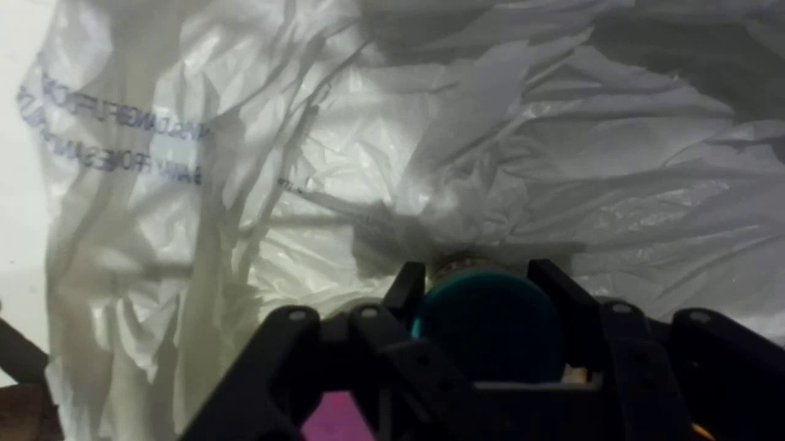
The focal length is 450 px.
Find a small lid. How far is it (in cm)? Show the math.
Pixel: (491, 324)
Edge pixels: (421, 302), (563, 342)
Span in the image = √((563 − 421)² + (342 − 302)²) = 148 px
True span ≈ 4.6 cm
Depth = focal length × true span / span in the image = 450 × 4.6 / 148 = 14.0 cm
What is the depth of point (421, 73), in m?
0.16
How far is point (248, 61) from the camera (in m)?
0.13
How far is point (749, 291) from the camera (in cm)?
18.0
